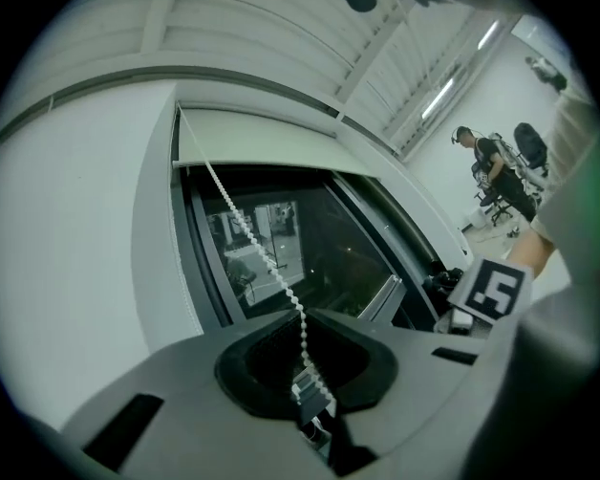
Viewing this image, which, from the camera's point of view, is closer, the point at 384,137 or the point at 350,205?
the point at 350,205

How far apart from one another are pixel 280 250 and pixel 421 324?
0.78 metres

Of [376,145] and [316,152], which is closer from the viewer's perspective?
[316,152]

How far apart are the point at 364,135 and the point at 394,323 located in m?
2.19

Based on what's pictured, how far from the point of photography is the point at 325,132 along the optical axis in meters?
1.14

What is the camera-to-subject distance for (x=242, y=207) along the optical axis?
18.18 inches

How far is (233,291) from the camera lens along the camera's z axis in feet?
1.07

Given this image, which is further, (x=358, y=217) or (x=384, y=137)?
(x=384, y=137)

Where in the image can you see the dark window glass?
(330, 250)

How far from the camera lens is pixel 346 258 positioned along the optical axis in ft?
1.76

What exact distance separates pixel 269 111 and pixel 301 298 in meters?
1.14

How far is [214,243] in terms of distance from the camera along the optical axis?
36.3 cm

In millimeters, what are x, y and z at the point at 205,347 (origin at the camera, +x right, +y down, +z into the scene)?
(-45, 52, 52)

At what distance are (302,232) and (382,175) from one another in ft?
3.46

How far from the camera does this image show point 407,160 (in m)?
2.48

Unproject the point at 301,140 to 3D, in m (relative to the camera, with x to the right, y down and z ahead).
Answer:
(0.009, -0.618, 0.782)

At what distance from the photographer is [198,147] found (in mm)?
382

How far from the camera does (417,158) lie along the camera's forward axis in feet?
7.77
